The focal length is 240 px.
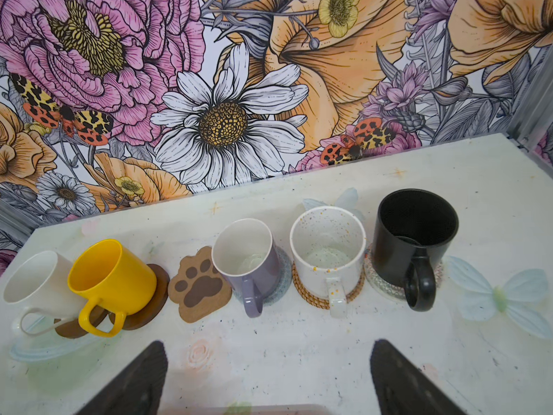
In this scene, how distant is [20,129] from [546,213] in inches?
36.01

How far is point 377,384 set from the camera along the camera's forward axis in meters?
0.086

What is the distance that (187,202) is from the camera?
0.546 meters

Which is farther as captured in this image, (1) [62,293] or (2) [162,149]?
(2) [162,149]

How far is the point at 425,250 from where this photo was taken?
0.838 feet

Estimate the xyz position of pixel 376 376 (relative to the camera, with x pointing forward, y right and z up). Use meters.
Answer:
(0.087, 0.037, -0.059)

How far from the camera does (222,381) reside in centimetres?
29.9

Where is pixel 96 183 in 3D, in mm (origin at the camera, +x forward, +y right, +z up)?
(557, -435, 54)

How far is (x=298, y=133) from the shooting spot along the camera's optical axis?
1.601 ft

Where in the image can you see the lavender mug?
(249, 258)

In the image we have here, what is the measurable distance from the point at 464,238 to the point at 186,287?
1.447 ft

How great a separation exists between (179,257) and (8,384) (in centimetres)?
32.1

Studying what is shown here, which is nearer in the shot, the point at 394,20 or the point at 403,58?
the point at 394,20

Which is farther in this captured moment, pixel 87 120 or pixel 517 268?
pixel 87 120

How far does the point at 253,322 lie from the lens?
1.118ft

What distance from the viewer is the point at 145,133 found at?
0.473 m

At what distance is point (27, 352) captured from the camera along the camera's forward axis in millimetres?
386

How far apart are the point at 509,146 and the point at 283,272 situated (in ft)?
1.511
